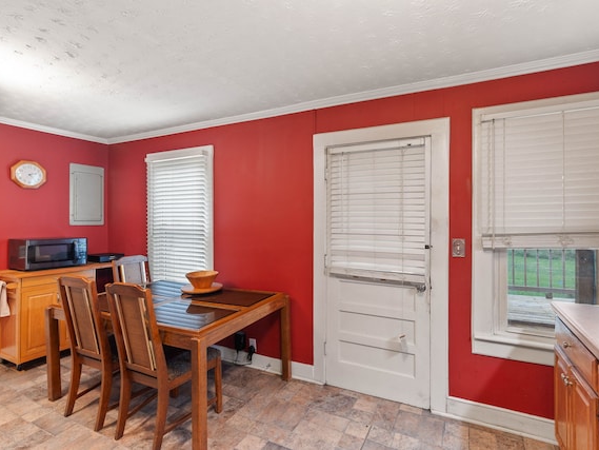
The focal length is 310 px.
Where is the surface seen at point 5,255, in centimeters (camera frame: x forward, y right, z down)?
(327, -296, 31)

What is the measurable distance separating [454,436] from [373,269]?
1237 mm

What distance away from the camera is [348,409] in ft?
7.86

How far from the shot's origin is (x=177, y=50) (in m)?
1.93

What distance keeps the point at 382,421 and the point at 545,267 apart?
5.18ft

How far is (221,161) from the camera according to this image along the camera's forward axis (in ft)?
10.8

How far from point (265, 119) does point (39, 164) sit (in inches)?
101

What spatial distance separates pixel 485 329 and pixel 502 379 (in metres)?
0.35

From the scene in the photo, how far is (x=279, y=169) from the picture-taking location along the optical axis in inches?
117

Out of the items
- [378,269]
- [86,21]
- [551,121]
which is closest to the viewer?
[86,21]

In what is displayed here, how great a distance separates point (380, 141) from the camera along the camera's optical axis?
2.52m

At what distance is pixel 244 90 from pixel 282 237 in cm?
131

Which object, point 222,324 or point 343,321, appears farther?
point 343,321

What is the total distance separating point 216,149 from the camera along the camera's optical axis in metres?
3.33

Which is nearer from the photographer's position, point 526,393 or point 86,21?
point 86,21

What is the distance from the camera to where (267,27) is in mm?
1691

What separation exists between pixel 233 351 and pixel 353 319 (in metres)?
1.35

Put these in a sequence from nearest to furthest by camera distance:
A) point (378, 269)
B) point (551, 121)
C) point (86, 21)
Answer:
point (86, 21) < point (551, 121) < point (378, 269)

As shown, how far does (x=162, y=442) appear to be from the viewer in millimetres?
2055

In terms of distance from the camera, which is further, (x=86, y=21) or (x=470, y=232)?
(x=470, y=232)

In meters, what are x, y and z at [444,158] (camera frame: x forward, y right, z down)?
(2.28, 1.07, -0.49)

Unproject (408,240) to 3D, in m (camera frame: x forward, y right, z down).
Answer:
(2.43, 0.86, 0.12)

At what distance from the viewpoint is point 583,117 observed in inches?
74.3
